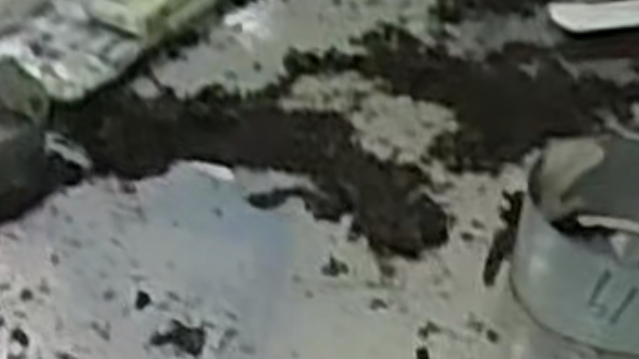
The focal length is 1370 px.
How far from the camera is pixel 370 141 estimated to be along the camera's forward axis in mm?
1355

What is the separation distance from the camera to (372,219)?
4.076 ft

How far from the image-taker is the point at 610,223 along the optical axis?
4.149ft

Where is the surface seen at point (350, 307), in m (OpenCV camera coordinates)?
(0.026, 0.105, 1.133)

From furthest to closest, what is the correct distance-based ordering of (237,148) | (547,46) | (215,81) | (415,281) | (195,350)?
1. (547,46)
2. (215,81)
3. (237,148)
4. (415,281)
5. (195,350)

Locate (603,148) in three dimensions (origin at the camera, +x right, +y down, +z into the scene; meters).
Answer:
(0.252, -0.027, 1.214)

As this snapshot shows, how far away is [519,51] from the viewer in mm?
1627

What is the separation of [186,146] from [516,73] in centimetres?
44.3

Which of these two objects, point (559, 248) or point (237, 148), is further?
point (237, 148)

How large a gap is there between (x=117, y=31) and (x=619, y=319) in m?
0.648

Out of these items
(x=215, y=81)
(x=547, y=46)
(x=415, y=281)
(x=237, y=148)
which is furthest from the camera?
(x=547, y=46)

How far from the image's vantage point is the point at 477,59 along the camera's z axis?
5.228ft

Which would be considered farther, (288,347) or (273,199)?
(273,199)

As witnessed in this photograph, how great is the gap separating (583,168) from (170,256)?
0.379 meters

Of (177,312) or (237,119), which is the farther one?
(237,119)

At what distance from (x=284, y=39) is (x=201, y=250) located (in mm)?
454

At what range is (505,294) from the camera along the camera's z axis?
115.9cm

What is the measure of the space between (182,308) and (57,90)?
36.1 centimetres

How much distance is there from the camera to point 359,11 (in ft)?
5.455

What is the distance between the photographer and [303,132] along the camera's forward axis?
1.366 m

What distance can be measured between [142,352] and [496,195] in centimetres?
39.1

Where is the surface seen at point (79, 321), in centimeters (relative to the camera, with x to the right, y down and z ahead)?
(-18.9, 11.2, 108.0)

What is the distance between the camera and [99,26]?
146.8 cm
